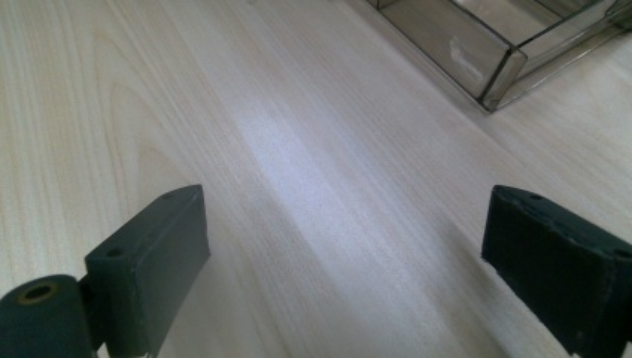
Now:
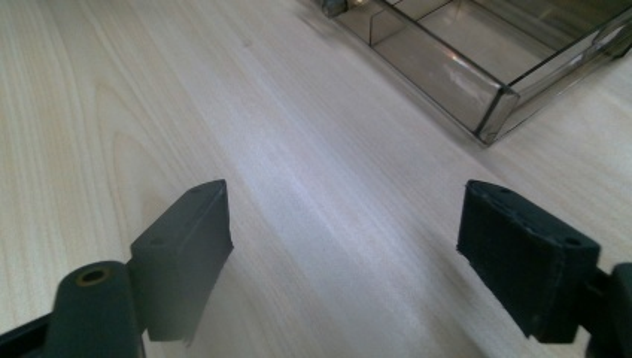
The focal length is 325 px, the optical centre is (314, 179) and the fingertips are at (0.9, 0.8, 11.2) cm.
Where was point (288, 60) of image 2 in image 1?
[293, 19]
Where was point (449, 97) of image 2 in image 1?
[454, 62]
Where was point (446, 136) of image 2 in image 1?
[449, 101]
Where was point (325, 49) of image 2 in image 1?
[331, 11]
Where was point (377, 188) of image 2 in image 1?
[377, 149]
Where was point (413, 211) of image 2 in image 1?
[411, 172]
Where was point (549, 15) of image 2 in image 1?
out of view
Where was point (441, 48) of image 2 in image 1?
[449, 7]
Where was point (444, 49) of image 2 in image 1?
[452, 8]
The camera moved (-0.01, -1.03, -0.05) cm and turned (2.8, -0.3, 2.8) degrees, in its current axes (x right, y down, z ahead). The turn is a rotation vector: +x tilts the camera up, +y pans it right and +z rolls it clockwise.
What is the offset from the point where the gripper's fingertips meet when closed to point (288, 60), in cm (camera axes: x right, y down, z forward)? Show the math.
Match in image 1: (293, 19)
Lens distortion: small
Corrected for the turn = (293, 19) rotated by (-2.8, 0.3, -2.8) degrees = (288, 39)
Disparity in y = 39 - 60 = -21 px
Pixels from centre = 39 - 179 = -140 px
Depth = (focal length * move down - pixels from centre * move ahead) / disparity = (325 * (-1.03) - (-140) * (-0.05)) / (-21) = (-334.75 - 7) / (-21) = -341.75 / (-21) = 16.3 cm
Right of the camera = (x - centre x) * depth / focal length = (288 - 314) * 16.3 / 325 = -1.3 cm
Down from the camera = (y - centre y) * depth / focal length = (60 - 179) * 16.3 / 325 = -6.0 cm
Offset = (right, down, depth) - fingertips = (-1.3, -6.0, 16.3) - (0.9, 0.8, 11.2) = (-2.2, -6.8, 5.1) cm
Between the fingers? no
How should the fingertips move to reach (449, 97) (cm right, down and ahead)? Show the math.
Match in image 1: (454, 62)
Lens distortion: small
Corrected for the turn = (454, 62) rotated by (-2.8, 0.3, -2.8) degrees = (448, 73)
Disparity in y = 73 - 97 = -24 px
Pixels from centre = 73 - 179 = -106 px
Depth = (focal length * move down - pixels from centre * move ahead) / disparity = (325 * (-1.03) - (-106) * (-0.05)) / (-24) = (-334.75 - 5.3) / (-24) = -340.05 / (-24) = 14.2 cm
Right of the camera = (x - centre x) * depth / focal length = (449 - 314) * 14.2 / 325 = 5.9 cm
Down from the camera = (y - centre y) * depth / focal length = (97 - 179) * 14.2 / 325 = -3.6 cm
Offset = (right, down, depth) - fingertips = (5.9, -3.6, 14.2) - (0.9, 0.8, 11.2) = (5.0, -4.4, 3.0) cm
Between the fingers? no
